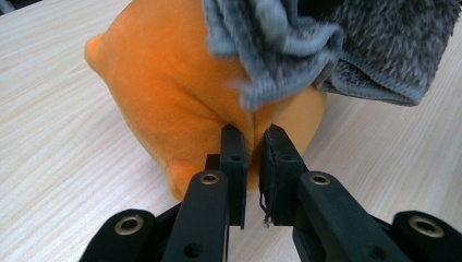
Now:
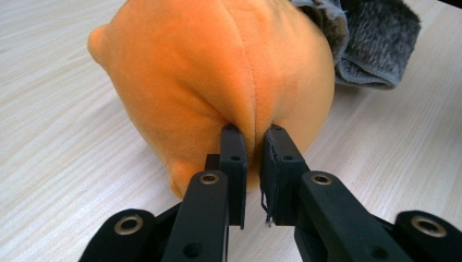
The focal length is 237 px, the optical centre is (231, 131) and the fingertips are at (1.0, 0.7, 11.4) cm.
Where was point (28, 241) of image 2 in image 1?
[33, 250]
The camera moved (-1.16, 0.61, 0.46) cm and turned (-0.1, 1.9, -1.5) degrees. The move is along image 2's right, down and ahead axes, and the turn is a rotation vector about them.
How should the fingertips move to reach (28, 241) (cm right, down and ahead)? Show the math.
Same point in image 1: (33, 250)
Lens distortion: small
Without the rotation = (33, 250) rotated by (0.1, -1.9, 1.5) degrees = (16, 247)
Parallax in x = 16 - 28 = -12 px
Pixels from centre = 16 - 231 = -215 px
Depth = (focal length * move right - pixels from centre * move ahead) / parallax = (237 * (-1.16) - (-215) * 0.46) / (-12) = (-274.92 - (-98.9)) / (-12) = -176.02 / (-12) = 14.7 cm
Right of the camera = (x - centre x) * depth / focal length = (28 - 231) * 14.7 / 237 = -12.6 cm
Down from the camera = (y - centre y) * depth / focal length = (241 - 131) * 14.7 / 237 = 6.8 cm
Offset = (right, down, depth) - fingertips = (-12.6, 6.8, 14.7) - (1.0, 0.7, 11.4) = (-13.6, 6.1, 3.3) cm
Between the fingers? no
